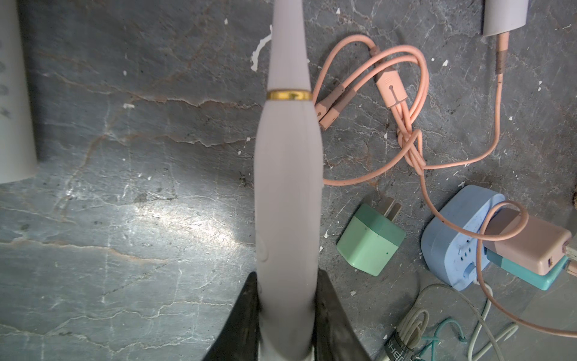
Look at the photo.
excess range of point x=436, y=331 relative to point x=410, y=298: 5.1 cm
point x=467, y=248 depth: 21.1 cm
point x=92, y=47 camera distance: 9.2 cm
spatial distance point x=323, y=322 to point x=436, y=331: 36.9 cm
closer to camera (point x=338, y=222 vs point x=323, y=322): Point x=323, y=322
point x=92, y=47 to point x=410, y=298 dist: 36.3 cm
